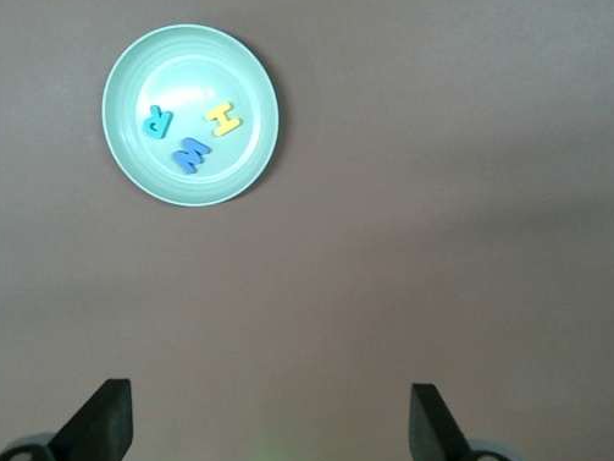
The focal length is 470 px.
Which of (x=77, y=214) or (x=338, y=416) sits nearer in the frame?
(x=77, y=214)

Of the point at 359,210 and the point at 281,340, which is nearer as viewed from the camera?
the point at 359,210

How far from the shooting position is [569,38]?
53.1cm

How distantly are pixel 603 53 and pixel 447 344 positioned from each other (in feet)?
1.288

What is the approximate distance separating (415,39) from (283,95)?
0.530ft

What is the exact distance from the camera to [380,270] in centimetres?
60.0

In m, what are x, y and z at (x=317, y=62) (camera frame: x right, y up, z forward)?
(0.012, 0.191, 0.538)

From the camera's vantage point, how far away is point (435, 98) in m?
0.547

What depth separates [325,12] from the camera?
0.525 metres

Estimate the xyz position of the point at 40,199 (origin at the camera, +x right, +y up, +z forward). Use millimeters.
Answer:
(-330, 38, 579)

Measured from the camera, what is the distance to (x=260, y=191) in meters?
0.575

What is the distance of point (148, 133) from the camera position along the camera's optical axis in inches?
21.66

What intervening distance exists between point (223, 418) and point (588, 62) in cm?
63.9

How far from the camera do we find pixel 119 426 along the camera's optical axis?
140mm

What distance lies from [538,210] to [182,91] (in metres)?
0.451

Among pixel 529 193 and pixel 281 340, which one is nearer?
pixel 529 193

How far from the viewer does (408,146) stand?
0.561 metres

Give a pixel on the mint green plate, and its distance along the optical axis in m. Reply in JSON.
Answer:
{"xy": [191, 62], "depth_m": 0.530}
